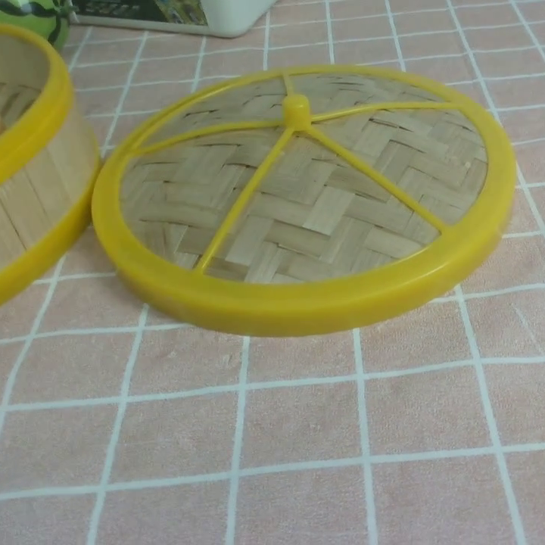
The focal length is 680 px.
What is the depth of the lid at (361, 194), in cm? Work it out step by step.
Actual size ≈ 21.3 cm
Edges: (95, 222), (515, 179)
Size in pixels = sqrt((515 - 95)^2 + (222 - 179)^2) = 422 px
Depth = focal length * actual size / size in pixels = 680 * 21.3 / 422 = 34.3 cm
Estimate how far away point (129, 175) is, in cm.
37.1
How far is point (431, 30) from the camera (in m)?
0.516
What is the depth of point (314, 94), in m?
0.396
